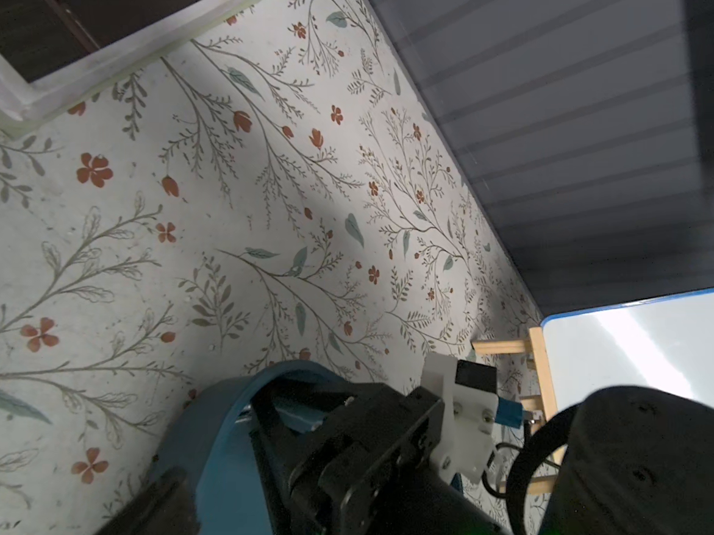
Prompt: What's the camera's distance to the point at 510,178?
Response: 594 mm

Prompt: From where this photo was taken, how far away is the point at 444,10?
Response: 448 mm

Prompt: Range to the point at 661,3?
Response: 379 mm

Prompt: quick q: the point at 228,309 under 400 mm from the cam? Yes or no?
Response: yes

